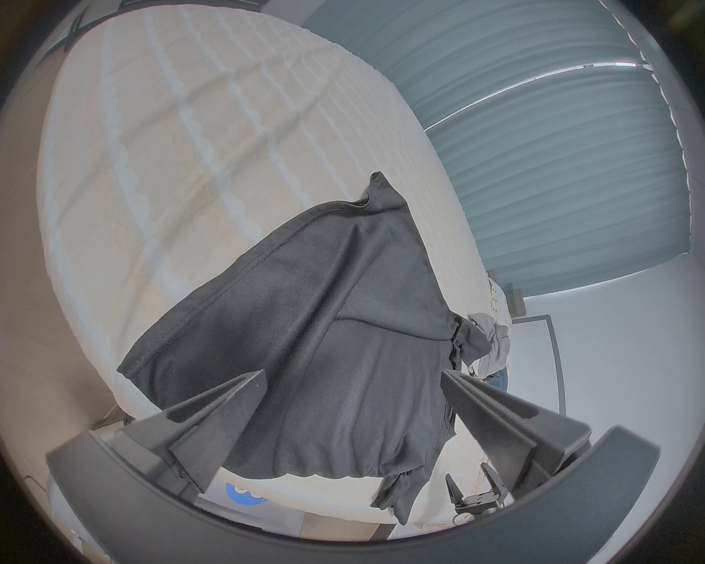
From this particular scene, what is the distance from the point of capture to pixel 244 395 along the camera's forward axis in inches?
2.84

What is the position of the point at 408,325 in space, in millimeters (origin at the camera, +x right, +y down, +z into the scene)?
(86, 68, 283)

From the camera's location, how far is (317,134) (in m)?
0.231

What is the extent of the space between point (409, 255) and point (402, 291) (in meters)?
0.079

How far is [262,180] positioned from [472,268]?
0.937m

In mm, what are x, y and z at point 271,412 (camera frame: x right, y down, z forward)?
(-64, 104, 126)

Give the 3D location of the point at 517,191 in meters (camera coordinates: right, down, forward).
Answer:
(1.222, -0.662, 1.037)

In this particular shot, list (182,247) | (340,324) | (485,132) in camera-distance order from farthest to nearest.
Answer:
1. (485,132)
2. (340,324)
3. (182,247)

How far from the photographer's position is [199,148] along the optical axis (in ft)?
0.398

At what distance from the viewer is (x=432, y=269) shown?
0.396 metres

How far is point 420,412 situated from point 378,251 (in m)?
0.278

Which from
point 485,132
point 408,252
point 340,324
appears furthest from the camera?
point 485,132

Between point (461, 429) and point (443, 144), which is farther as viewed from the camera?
point (443, 144)

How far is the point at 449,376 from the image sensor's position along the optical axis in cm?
8.5

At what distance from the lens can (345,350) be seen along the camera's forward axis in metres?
0.193

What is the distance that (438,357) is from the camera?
14.09 inches

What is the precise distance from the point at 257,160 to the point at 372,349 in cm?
24.7

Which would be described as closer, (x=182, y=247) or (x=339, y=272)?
(x=182, y=247)

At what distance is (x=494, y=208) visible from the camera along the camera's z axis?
3.950 ft

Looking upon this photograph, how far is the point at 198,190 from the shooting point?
0.120m

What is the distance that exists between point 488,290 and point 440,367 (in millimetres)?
1091

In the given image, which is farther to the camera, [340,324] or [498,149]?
[498,149]

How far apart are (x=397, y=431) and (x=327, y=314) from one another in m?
0.211
